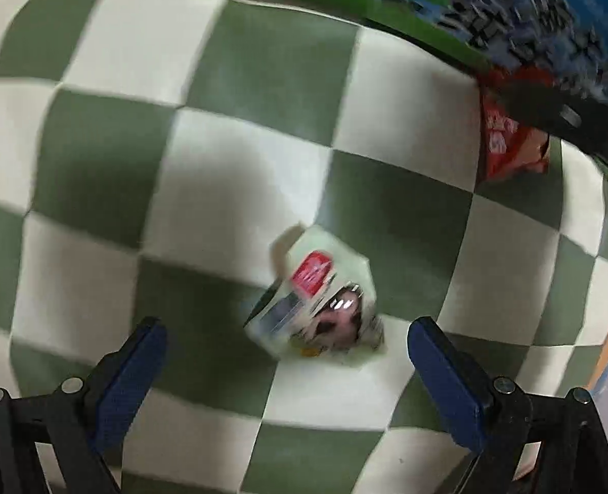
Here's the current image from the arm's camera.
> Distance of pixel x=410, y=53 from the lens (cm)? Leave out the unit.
13
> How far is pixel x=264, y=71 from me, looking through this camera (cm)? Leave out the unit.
12
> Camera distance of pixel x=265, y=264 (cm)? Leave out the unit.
13
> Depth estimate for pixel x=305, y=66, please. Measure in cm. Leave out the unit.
13
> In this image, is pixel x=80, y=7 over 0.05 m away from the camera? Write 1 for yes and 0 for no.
1
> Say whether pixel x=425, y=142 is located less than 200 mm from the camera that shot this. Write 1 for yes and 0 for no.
1
